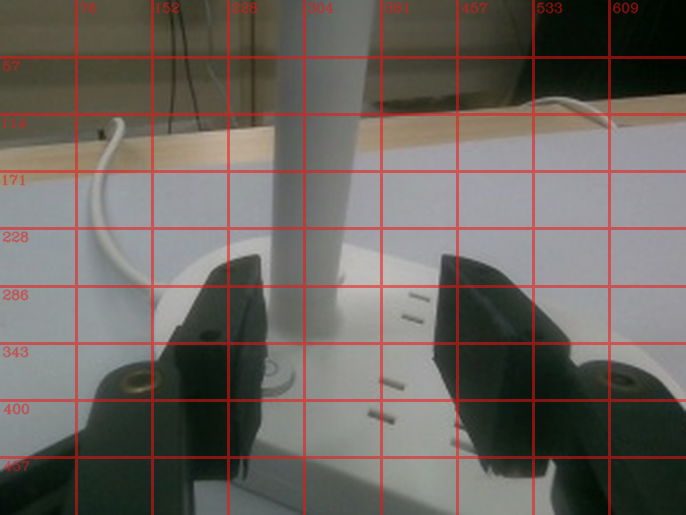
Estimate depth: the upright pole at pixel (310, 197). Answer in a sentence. Its depth is about 13.8 cm.
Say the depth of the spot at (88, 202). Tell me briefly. About 27.3 cm from the camera.
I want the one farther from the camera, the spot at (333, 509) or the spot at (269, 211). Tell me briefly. the spot at (269, 211)
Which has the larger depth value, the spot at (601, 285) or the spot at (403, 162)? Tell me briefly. The spot at (403, 162), by depth.
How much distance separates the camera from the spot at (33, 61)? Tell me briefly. About 111.3 cm from the camera.
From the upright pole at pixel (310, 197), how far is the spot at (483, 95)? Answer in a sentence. The distance is about 173.5 cm.
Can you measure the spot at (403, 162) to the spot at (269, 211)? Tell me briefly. approx 10.9 cm
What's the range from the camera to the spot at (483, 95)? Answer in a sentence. I'd say 172.2 cm.
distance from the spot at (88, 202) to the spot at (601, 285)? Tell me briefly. Approximately 27.6 cm.
